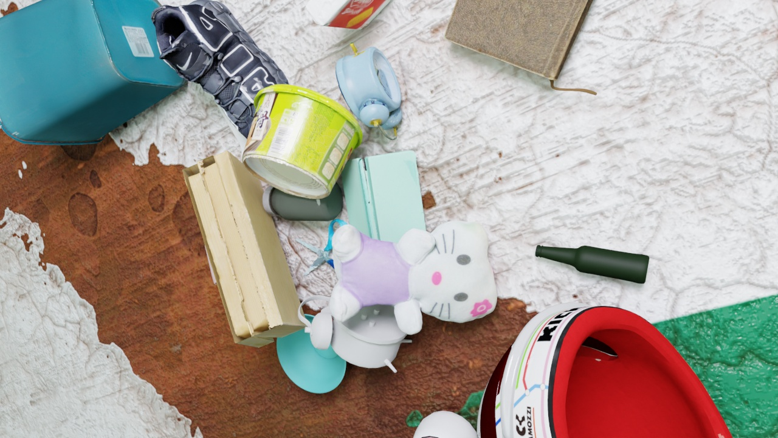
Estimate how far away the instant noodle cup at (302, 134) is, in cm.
71.1
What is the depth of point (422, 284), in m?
0.645
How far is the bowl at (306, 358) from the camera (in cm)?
83.7
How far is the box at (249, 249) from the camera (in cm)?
77.4
